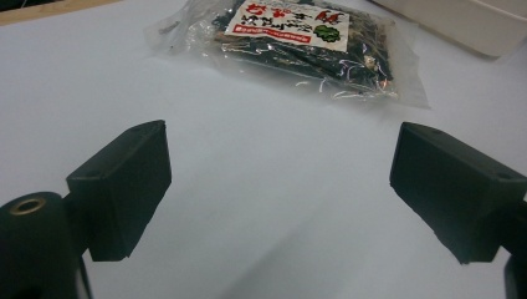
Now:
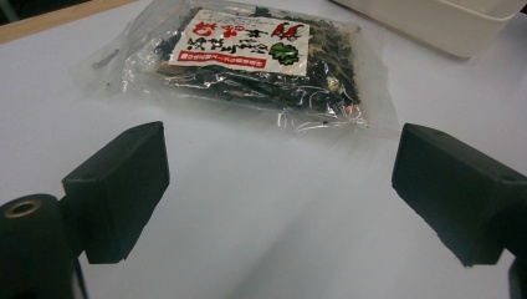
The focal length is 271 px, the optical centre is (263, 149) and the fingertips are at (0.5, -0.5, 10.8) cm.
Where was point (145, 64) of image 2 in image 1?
[205, 32]
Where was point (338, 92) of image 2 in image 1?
[374, 69]
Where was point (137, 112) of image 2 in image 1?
[195, 72]
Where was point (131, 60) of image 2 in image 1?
[193, 27]
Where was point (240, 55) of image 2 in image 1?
[288, 31]
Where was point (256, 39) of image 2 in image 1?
[302, 20]
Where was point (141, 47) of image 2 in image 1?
[201, 19]
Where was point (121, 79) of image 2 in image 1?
[184, 42]
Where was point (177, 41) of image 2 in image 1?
[232, 17]
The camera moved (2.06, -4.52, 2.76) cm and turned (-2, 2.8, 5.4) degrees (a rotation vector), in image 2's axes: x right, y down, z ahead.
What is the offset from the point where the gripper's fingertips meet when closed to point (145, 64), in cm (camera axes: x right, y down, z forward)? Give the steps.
Same point in image 1: (205, 32)
Lens distortion: small
With the camera's turn undone = (205, 32) rotated by (2, -2.8, -5.4) degrees = (178, 26)
Disparity in y = 26 − 64 = -38 px
Pixels from centre = 26 − 149 = -123 px
Depth = (focal length × move down − pixels from centre × move ahead) ÷ disparity = (271 × (-4.52) − (-123) × 2.76) ÷ (-38) = (-1224.92 − (-339.48)) ÷ (-38) = -885.44 ÷ (-38) = 23.3 cm
Right of the camera = (x − centre x) × depth ÷ focal length = (145 − 263) × 23.3 ÷ 271 = -10.1 cm
Down from the camera = (y − centre y) × depth ÷ focal length = (64 − 149) × 23.3 ÷ 271 = -7.3 cm
From the fingertips = (right, down, depth) − fingertips = (-10.1, -7.3, 23.3) − (0.5, -0.5, 10.8) = (-10.6, -6.8, 12.5) cm
Between the fingers? no
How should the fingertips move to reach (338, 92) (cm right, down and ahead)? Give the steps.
Same point in image 1: (374, 69)
Lens distortion: small
With the camera's turn undone = (374, 69) rotated by (2, -2.8, -5.4) degrees = (352, 51)
Disparity in y = 51 − 92 = -41 px
Pixels from centre = 51 − 149 = -98 px
Depth = (focal length × move down − pixels from centre × move ahead) ÷ disparity = (271 × (-4.52) − (-98) × 2.76) ÷ (-41) = (-1224.92 − (-270.48)) ÷ (-41) = -954.44 ÷ (-41) = 23.3 cm
Right of the camera = (x − centre x) × depth ÷ focal length = (338 − 263) × 23.3 ÷ 271 = 6.4 cm
Down from the camera = (y − centre y) × depth ÷ focal length = (92 − 149) × 23.3 ÷ 271 = -4.9 cm
From the fingertips = (right, down, depth) − fingertips = (6.4, -4.9, 23.3) − (0.5, -0.5, 10.8) = (5.9, -4.4, 12.5) cm
Between the fingers? no
